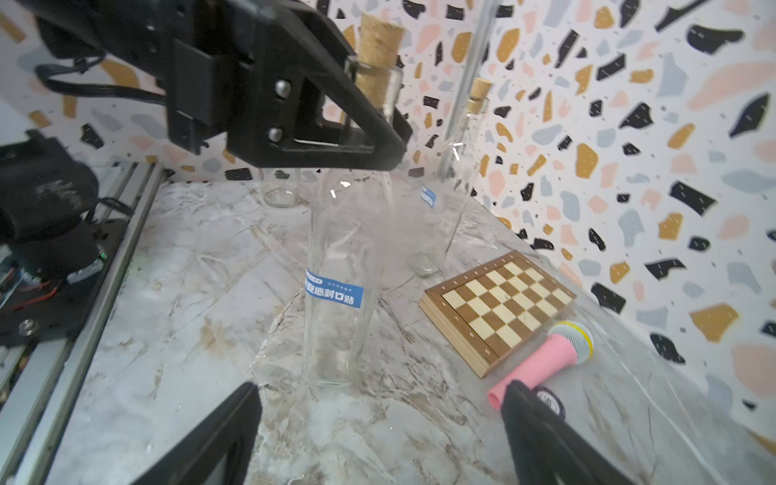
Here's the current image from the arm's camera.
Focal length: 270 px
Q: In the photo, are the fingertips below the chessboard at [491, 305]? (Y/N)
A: Y
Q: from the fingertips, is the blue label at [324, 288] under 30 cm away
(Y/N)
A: Y
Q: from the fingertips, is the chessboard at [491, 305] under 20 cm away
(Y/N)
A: N
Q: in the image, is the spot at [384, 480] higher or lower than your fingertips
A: lower
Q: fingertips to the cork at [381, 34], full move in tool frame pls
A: left by 0.2 cm / up by 11.0 cm / forward by 8.2 cm
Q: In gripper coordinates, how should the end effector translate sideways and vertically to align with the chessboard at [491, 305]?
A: right by 15.4 cm / down by 16.3 cm
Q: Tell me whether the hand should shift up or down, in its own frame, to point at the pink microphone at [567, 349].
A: down
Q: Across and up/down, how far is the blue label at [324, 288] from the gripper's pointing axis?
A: left by 4.2 cm / down by 2.5 cm
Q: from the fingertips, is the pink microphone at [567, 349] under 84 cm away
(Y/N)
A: Y
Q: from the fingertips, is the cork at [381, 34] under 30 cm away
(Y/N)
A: Y
